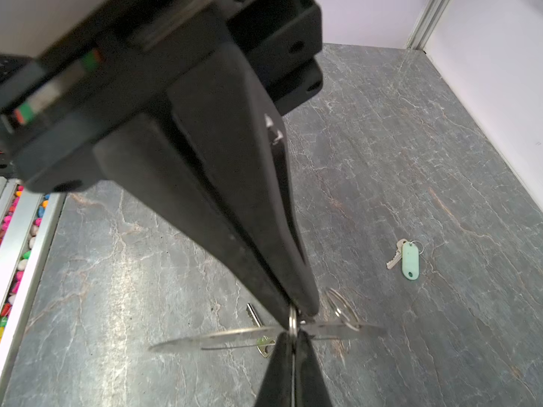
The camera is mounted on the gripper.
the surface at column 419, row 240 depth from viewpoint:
0.34 m
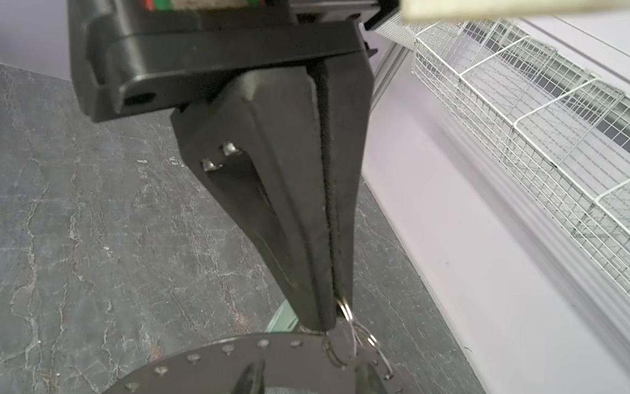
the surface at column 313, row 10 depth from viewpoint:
0.10 m
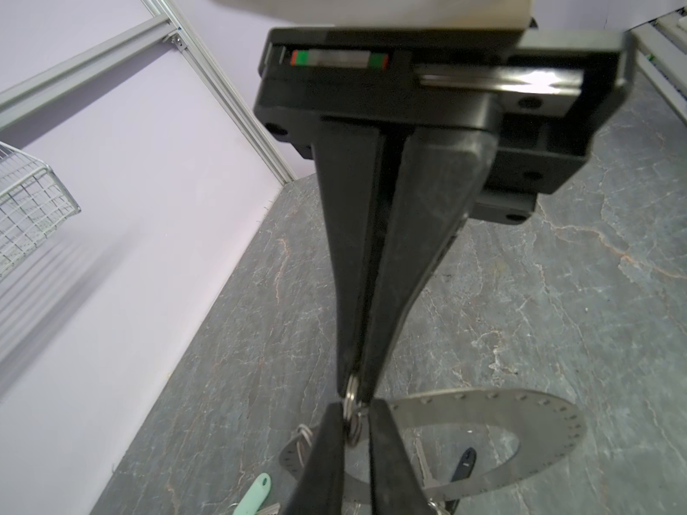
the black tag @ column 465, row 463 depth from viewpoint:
0.22 m
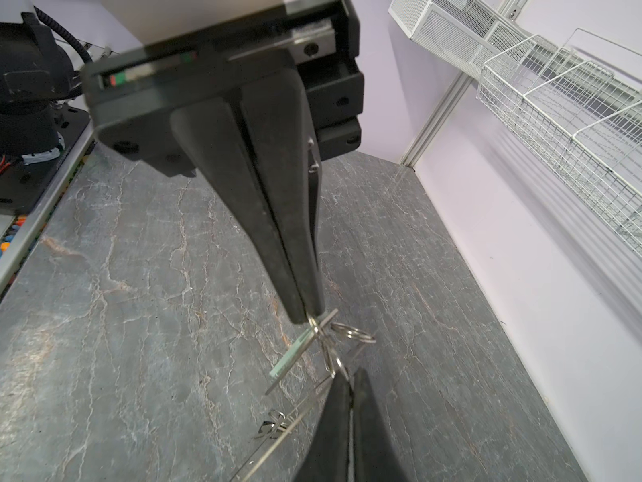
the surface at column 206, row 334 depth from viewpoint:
0.32 m
